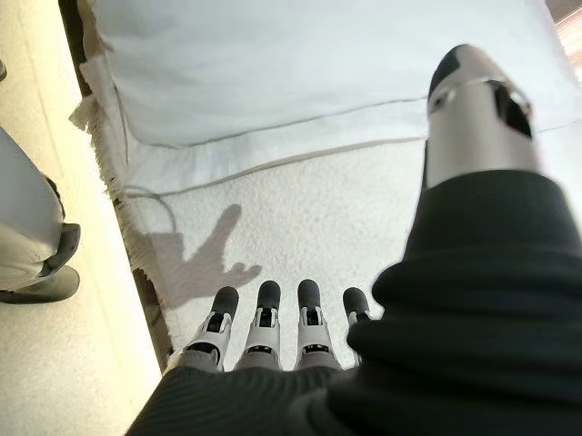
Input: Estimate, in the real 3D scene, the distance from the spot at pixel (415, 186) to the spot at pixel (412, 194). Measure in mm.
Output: A string stretched from the spot at pixel (415, 186) to the spot at pixel (412, 194) would measure 11 mm.
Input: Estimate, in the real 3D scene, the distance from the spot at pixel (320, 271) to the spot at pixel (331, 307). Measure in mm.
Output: A string stretched from the spot at pixel (320, 271) to the spot at pixel (331, 307) would measure 39 mm.
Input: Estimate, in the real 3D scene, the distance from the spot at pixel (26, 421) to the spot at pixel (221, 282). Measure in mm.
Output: A string stretched from the spot at pixel (26, 421) to the spot at pixel (221, 282) would measure 359 mm.
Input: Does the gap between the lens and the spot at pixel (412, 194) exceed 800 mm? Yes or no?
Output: no
